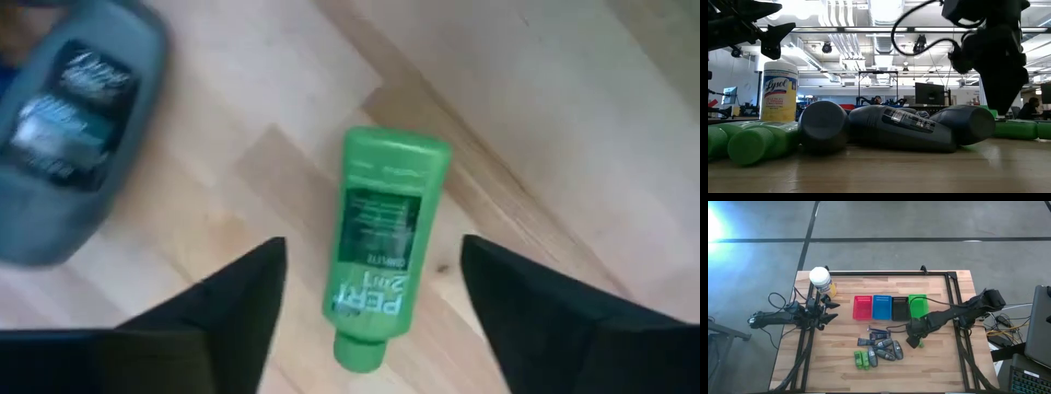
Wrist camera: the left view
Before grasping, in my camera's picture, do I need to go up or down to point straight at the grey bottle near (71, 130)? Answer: up
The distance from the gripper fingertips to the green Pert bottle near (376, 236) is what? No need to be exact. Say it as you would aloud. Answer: seven millimetres
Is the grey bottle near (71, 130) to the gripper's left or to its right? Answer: left
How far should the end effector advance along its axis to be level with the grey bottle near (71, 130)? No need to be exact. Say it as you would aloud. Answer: thirty millimetres
